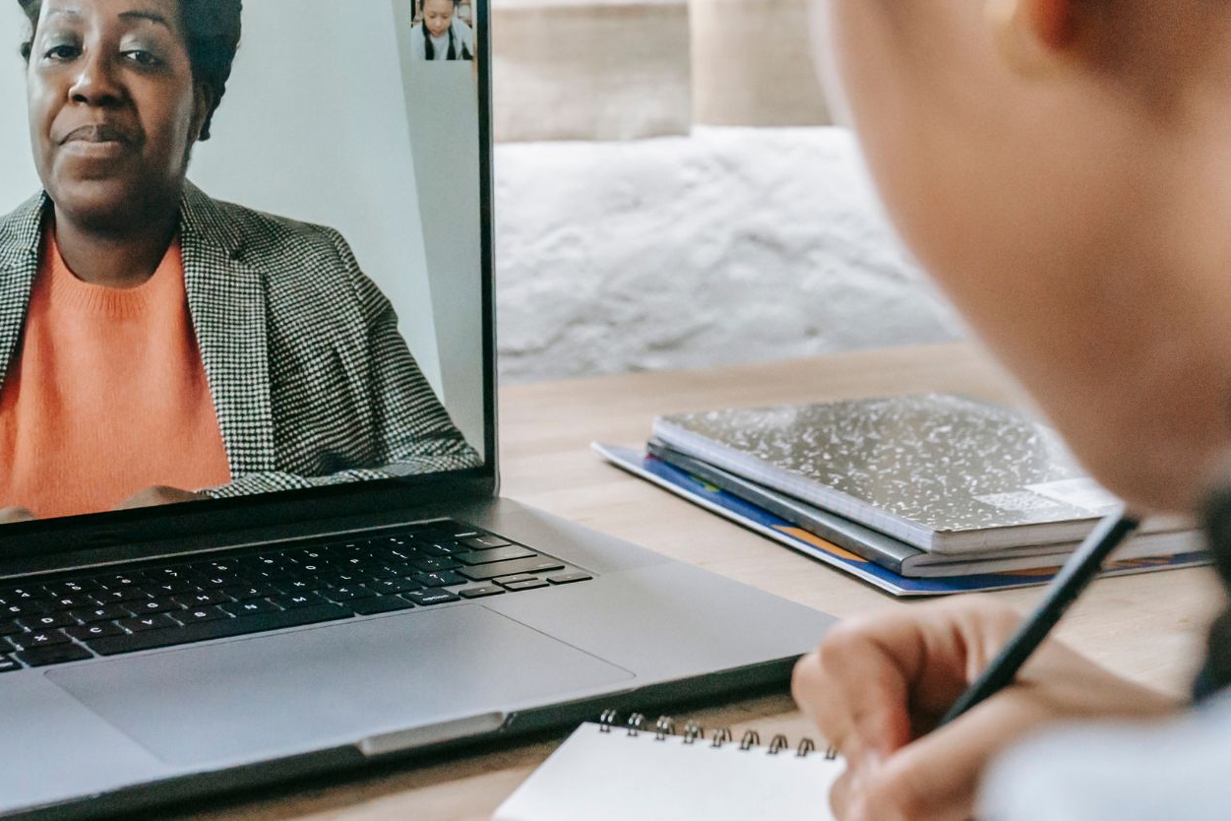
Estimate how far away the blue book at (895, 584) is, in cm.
73.3
